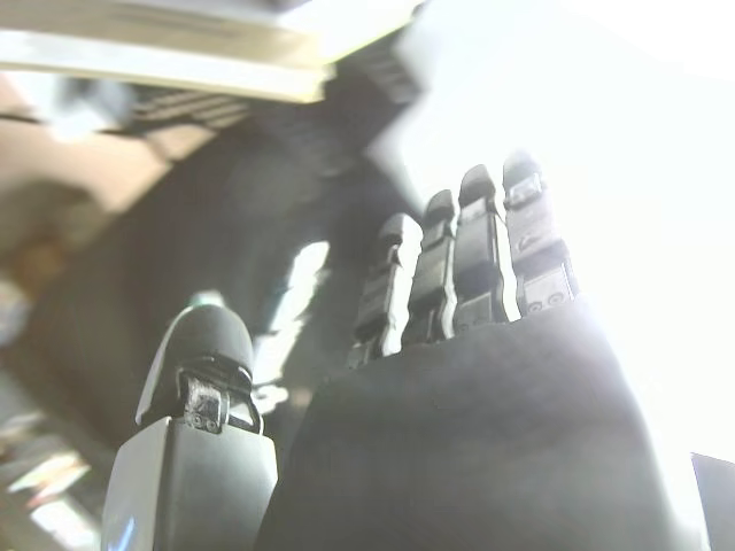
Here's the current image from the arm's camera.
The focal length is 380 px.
Operator: Tell me how far it is between the point at column 204, row 22 and the point at column 210, row 32. [mm]
Robot: 6
Operator: Give me the range from the camera to the point at column 210, row 32. [mm]
Robot: 205
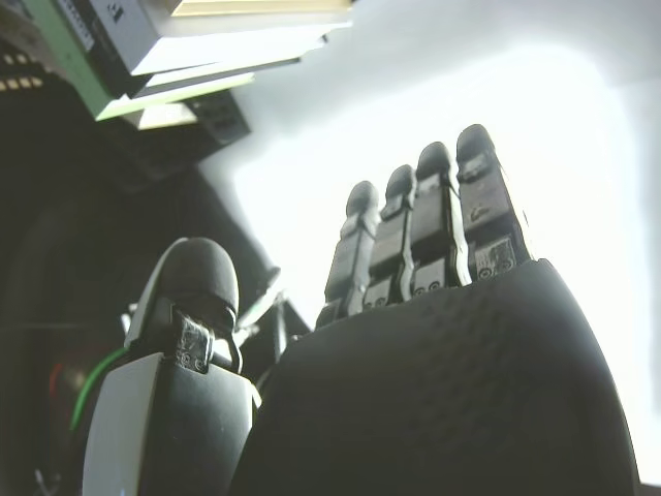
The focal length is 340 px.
Operator: Tell me how far it is between the point at column 581, row 66 and the point at column 420, row 62. [mm]
Robot: 151
Operator: Give me the range from the camera to the point at column 615, row 118. [mm]
Robot: 308
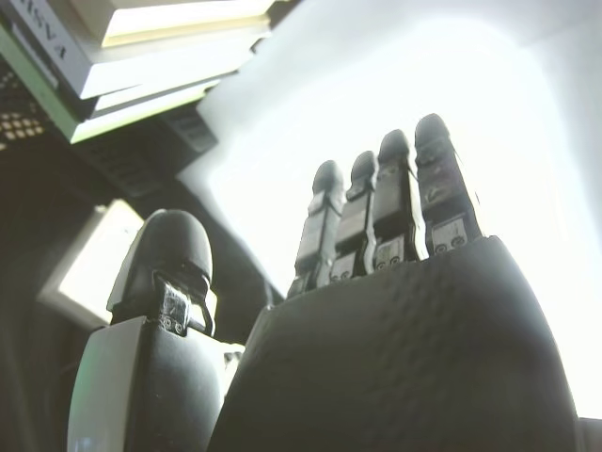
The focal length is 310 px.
Operator: Tell me how far it is between the point at column 458, row 23 and the point at column 514, row 130. [mm]
Robot: 127
Operator: Give me the range from the camera to the point at column 504, row 103. [mm]
Robot: 328
